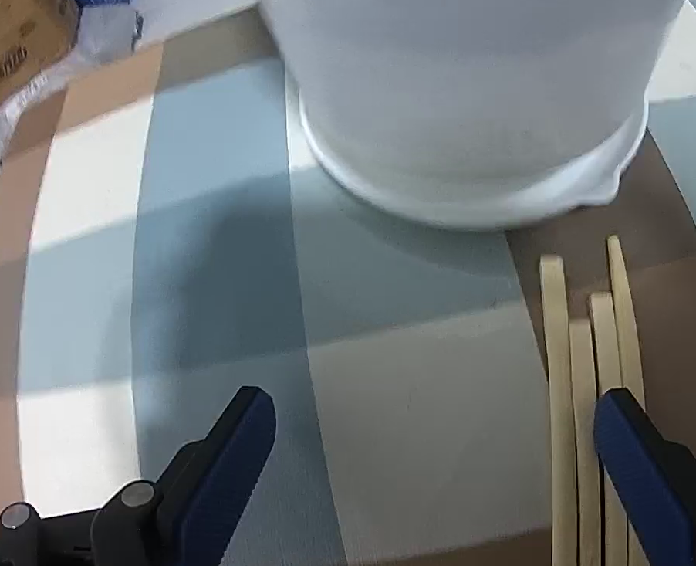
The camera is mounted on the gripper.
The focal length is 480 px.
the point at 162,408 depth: 14.0 cm
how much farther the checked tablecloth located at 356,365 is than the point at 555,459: 2.2 cm
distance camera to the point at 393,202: 13.0 cm
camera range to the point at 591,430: 11.0 cm
